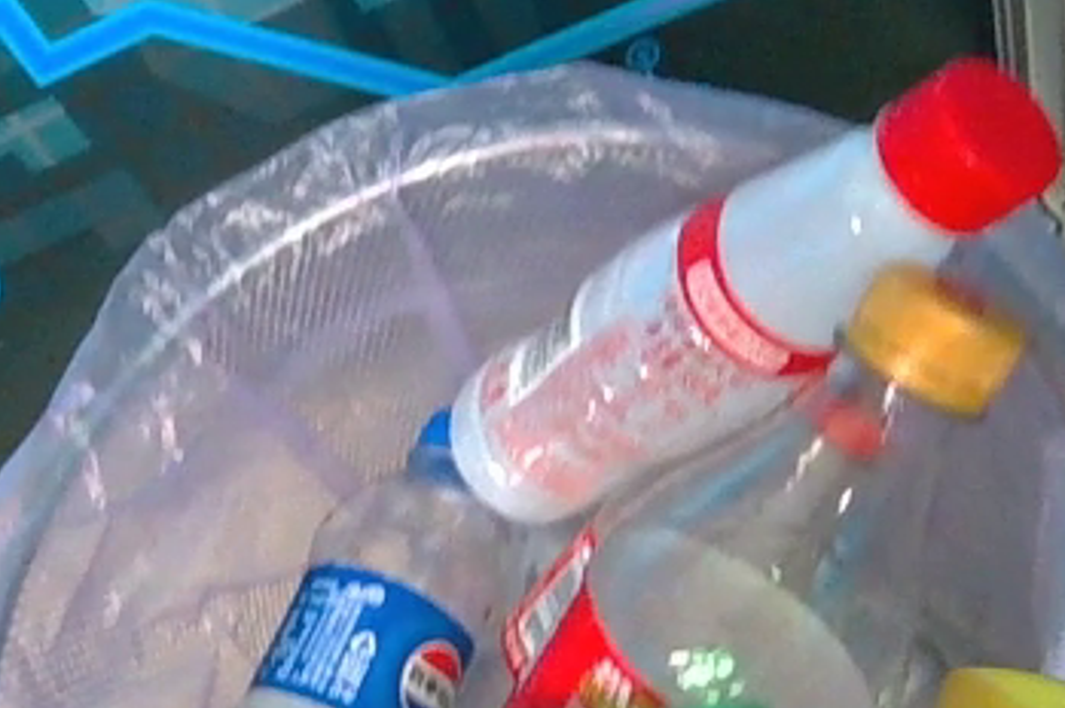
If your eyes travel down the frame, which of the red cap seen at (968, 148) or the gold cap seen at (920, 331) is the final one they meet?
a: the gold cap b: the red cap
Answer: a
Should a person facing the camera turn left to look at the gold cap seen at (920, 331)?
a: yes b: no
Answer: a
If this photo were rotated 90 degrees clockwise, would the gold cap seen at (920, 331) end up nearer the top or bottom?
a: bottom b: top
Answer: a
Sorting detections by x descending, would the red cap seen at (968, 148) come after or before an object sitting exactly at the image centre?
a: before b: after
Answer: a
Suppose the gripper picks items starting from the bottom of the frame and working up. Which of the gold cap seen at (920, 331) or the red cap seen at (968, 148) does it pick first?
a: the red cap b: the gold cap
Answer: b
